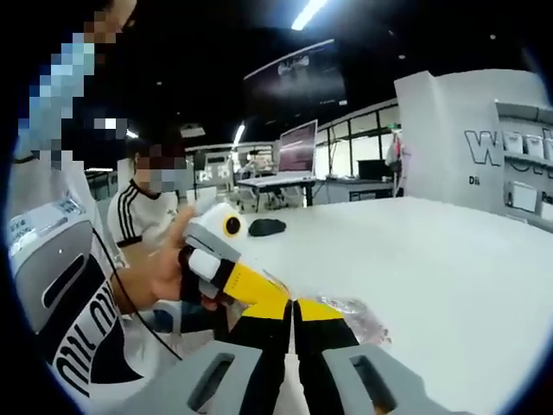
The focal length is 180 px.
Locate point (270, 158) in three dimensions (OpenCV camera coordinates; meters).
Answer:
(-0.510, -1.680, 5.125)

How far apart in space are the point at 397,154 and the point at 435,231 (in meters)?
2.367

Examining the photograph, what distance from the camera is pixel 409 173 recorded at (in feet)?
7.432

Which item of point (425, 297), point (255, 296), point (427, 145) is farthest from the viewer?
point (427, 145)

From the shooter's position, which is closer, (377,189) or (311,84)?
(311,84)

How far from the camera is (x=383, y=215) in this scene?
584 millimetres

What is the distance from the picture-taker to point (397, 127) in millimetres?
2819

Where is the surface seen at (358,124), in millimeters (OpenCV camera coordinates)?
(1701, -2204, 3778)

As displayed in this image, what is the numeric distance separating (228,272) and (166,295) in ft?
0.405

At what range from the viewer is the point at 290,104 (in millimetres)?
723

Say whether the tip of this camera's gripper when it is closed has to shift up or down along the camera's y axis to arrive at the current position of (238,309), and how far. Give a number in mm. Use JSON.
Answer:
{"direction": "down", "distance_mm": 55}

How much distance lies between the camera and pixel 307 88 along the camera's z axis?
2.110ft

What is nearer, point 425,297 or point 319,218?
point 425,297

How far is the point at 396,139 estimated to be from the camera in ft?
7.186

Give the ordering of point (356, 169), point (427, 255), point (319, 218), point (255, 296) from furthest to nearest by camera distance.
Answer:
point (356, 169), point (319, 218), point (427, 255), point (255, 296)

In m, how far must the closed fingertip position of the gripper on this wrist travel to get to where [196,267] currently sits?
0.093

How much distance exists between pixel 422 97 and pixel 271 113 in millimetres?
2577

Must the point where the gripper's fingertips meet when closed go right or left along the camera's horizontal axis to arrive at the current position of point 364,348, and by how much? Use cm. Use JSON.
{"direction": "right", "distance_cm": 2.0}

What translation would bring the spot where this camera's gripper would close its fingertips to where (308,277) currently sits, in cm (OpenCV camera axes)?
(2.1, 3.7, 13.8)

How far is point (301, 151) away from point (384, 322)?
29.74 inches

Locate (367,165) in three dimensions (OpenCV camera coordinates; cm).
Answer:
(159.4, -101.1, 329.6)

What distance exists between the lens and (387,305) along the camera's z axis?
0.178 metres

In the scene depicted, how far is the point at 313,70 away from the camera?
0.591 meters

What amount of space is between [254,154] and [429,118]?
4.531m

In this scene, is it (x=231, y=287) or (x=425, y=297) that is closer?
(x=231, y=287)

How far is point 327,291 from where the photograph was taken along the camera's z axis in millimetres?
225

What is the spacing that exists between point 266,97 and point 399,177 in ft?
7.588
